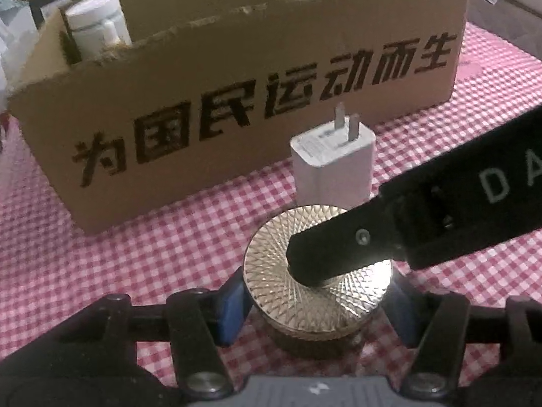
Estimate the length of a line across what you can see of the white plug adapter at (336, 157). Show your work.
Physical size: about 4.6 cm
Edges: (291, 155), (374, 160)
Apparent size = sqrt((374 - 291)^2 + (160 - 155)^2) = 83 px
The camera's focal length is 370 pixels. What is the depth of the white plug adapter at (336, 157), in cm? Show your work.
Depth = focal length * physical size / apparent size = 370 * 4.6 / 83 = 20.5 cm
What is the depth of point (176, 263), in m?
0.21
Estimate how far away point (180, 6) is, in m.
0.34
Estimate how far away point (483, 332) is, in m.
0.09
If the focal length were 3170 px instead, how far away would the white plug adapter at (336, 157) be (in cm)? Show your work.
Depth = focal length * physical size / apparent size = 3170 * 4.6 / 83 = 175.7 cm
